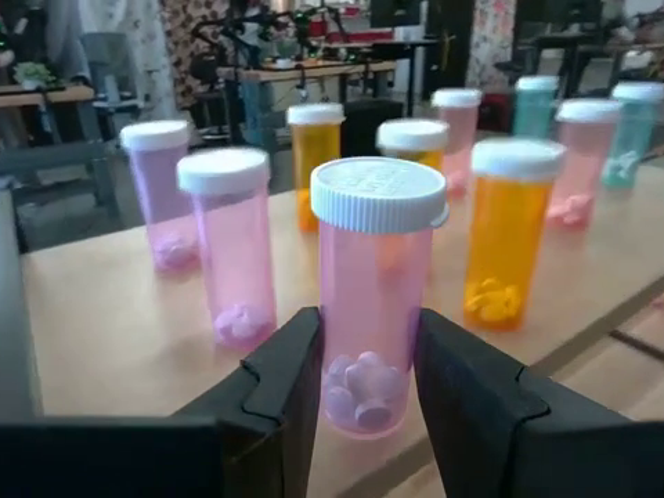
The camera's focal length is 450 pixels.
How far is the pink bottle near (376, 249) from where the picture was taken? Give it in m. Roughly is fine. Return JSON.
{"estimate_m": 0.1}
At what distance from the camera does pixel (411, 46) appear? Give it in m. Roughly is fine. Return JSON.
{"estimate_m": 4.0}
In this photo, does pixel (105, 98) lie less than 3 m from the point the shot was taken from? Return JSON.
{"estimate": false}
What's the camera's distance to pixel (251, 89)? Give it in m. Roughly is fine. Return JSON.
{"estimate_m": 3.5}
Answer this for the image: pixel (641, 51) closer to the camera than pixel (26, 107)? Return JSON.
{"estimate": false}
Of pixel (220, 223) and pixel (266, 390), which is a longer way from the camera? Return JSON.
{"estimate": "pixel (220, 223)"}
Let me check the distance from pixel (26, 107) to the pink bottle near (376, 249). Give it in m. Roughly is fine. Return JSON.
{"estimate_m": 3.0}
